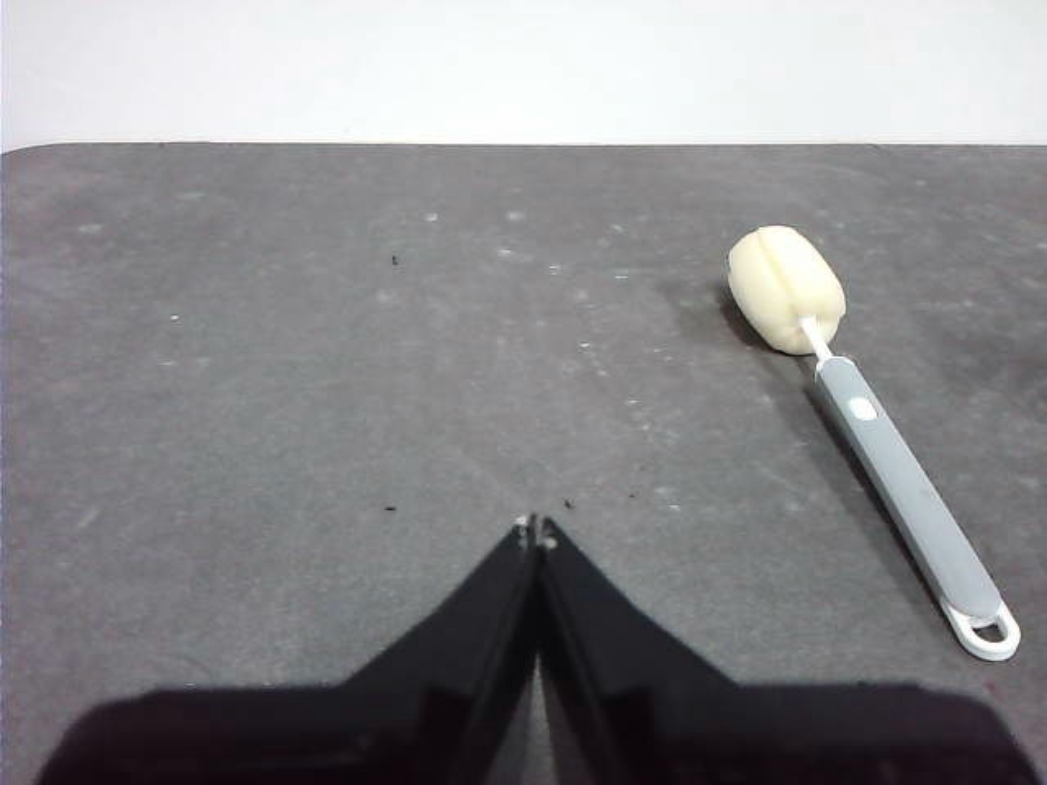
The grey handle is approximately 0.8 in in width.
